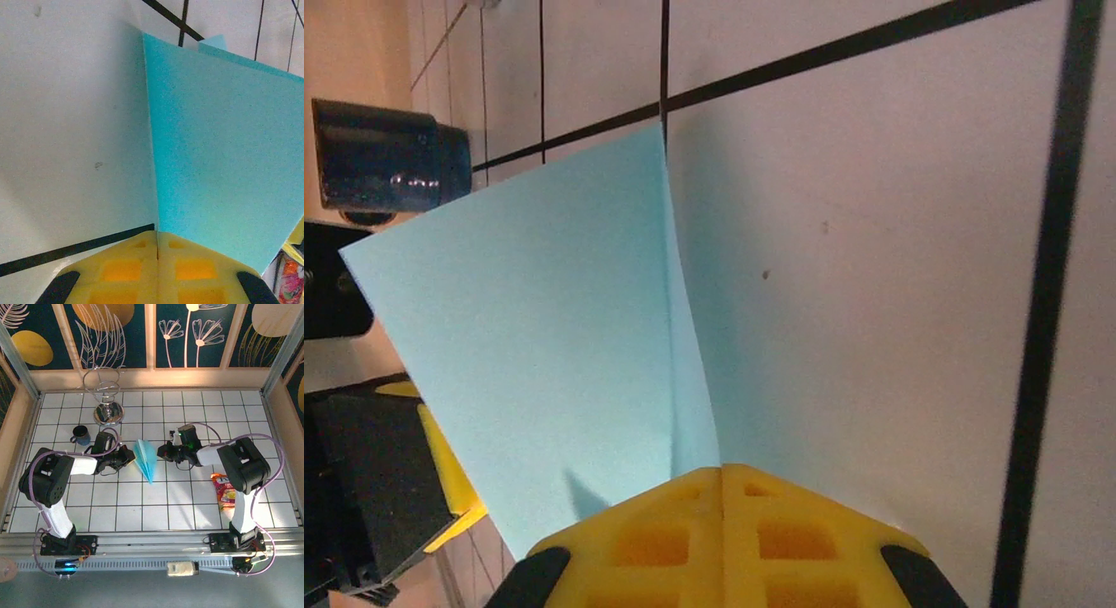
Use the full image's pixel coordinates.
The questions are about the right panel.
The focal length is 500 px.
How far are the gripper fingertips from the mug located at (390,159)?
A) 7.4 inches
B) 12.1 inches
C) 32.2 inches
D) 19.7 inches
B
